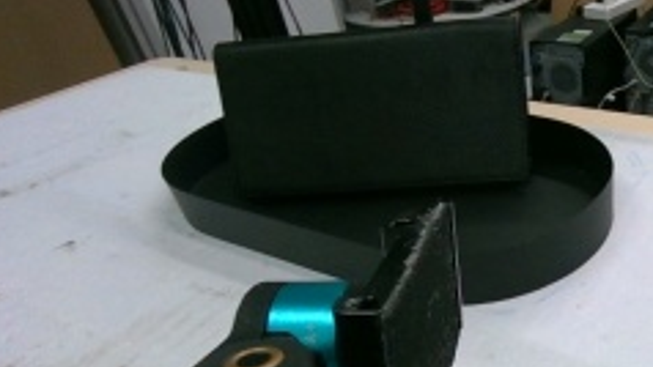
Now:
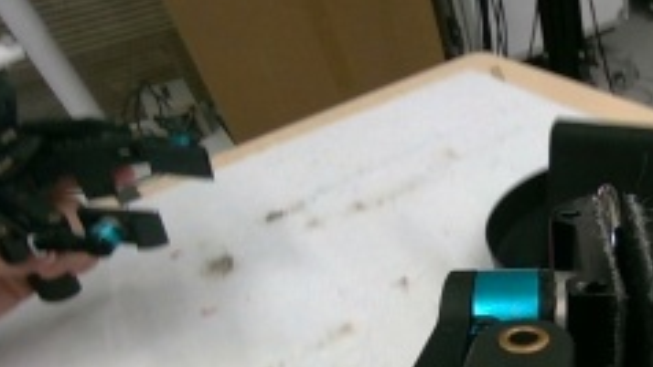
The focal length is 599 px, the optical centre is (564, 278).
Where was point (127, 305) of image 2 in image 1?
out of view
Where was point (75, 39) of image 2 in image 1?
out of view
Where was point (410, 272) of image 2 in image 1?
[76, 236]
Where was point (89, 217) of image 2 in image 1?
out of view
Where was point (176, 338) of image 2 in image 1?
out of view
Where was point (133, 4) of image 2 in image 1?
out of view
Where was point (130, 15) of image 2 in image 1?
out of view
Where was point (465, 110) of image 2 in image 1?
[142, 98]
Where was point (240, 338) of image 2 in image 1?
out of view
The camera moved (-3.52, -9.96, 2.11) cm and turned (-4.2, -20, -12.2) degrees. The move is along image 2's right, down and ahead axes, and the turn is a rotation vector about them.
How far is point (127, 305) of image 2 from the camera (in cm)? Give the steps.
Match in image 1: out of view, so can't triangulate
Depth by eye ≈ 42.5 cm
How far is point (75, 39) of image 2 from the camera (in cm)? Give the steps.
Match in image 1: out of view, so can't triangulate
Depth by eye ≈ 207.9 cm
